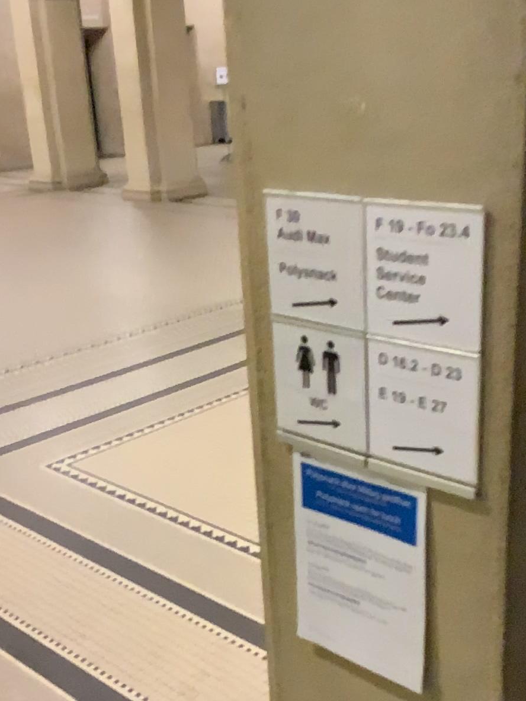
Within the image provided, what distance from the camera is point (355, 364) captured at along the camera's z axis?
1.55 metres

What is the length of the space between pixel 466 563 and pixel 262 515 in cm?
57

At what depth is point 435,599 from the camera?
61.7 inches

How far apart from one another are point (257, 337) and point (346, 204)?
396 millimetres

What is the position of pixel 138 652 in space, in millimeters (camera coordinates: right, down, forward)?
(-459, 1110, 3393)

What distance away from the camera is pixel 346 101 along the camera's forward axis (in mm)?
1443

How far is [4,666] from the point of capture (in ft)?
11.1

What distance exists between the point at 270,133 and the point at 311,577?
2.67ft

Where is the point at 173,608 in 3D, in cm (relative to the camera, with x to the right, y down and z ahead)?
(-35, 102, 367)

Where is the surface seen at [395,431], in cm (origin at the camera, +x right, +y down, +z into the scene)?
(22, 13, 153)

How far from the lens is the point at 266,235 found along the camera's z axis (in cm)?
163

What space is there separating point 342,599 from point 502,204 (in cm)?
80

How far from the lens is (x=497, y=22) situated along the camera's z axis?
1252 millimetres

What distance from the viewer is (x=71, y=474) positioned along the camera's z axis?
4.91 meters

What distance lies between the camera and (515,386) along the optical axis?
1.38 meters

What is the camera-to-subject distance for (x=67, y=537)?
168 inches
